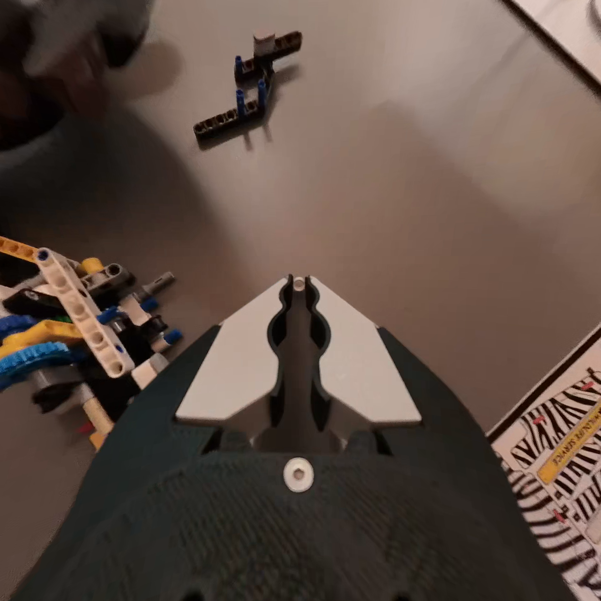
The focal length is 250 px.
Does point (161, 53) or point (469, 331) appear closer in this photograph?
point (469, 331)

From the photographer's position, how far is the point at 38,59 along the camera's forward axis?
0.10m

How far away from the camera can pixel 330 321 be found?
9.8 cm

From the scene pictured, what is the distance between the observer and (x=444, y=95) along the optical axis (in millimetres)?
199

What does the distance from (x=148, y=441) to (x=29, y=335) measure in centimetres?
7.6

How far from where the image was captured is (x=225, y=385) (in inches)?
2.85

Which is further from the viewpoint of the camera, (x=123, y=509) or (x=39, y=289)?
(x=39, y=289)

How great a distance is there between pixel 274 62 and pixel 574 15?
10.51 inches

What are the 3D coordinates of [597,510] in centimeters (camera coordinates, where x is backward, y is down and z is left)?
(-14.2, 11.8, -16.7)

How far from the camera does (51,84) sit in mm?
126

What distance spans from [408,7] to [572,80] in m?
0.15

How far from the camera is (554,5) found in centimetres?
22.0

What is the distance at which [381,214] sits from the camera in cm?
17.5

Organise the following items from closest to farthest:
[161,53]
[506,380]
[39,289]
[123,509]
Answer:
[123,509]
[39,289]
[506,380]
[161,53]

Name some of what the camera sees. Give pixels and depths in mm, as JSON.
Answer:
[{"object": "grey table", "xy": [390, 195], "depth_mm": 179}, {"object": "zebra-striped sticker sheet", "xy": [559, 471], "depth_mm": 145}, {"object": "black beam assembly", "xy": [252, 113], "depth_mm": 180}, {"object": "booklet", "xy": [569, 35], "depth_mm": 213}]

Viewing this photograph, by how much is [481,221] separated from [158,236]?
22.1 centimetres

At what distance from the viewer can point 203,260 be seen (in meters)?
0.16

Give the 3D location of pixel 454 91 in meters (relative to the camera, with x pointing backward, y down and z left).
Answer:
(-0.201, -0.166, -0.122)
